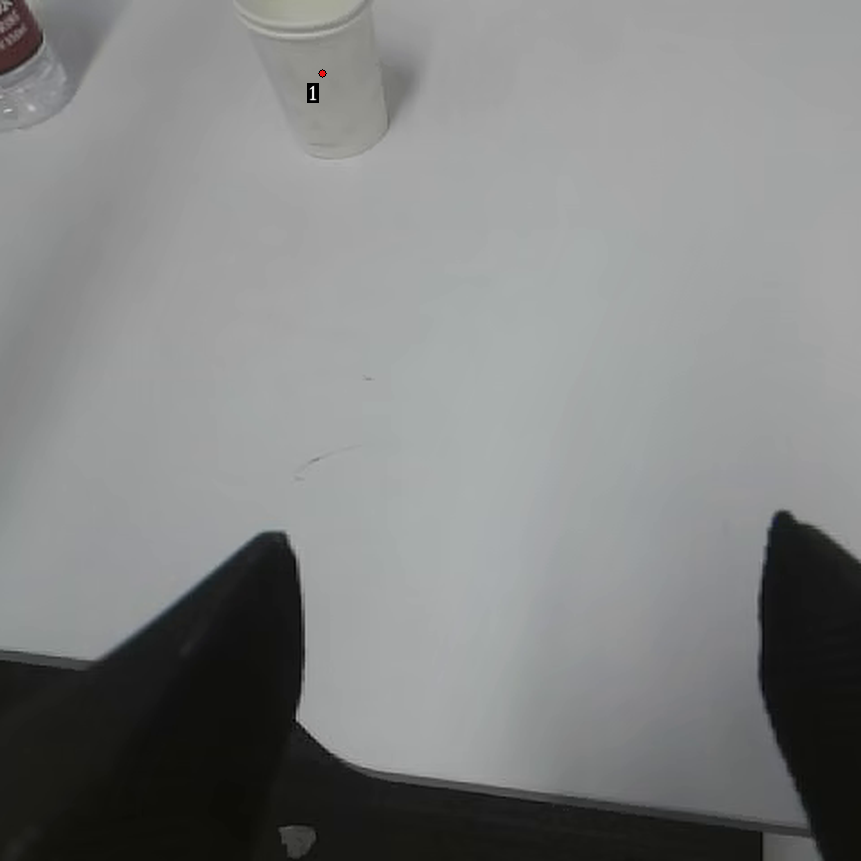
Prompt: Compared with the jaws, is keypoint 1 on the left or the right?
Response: left

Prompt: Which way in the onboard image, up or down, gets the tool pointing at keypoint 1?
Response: up

